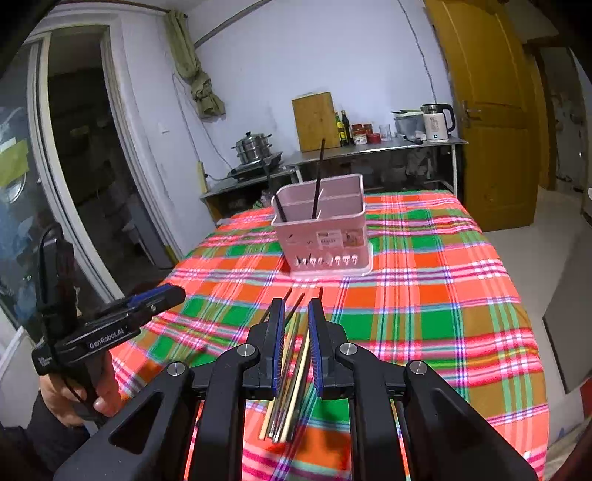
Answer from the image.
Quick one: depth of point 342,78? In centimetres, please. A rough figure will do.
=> Estimated at 132cm.
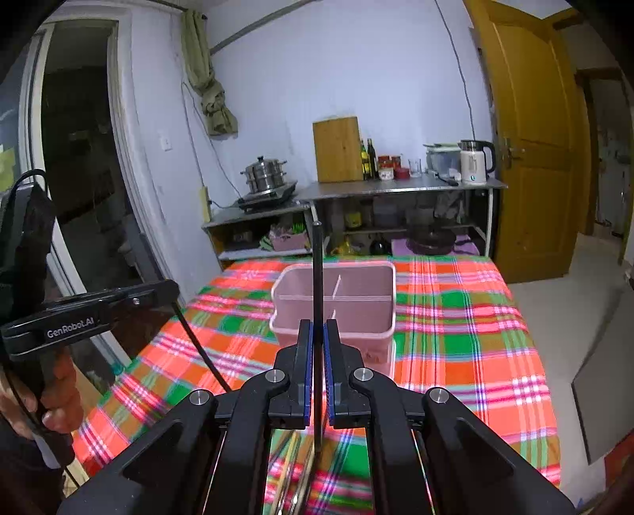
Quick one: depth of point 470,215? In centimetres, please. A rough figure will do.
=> Estimated at 141cm.
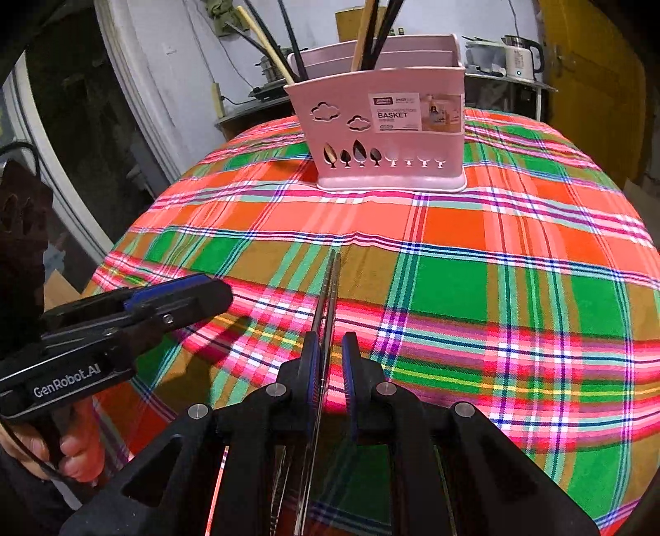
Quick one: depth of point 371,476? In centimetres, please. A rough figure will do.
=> Estimated at 8cm.
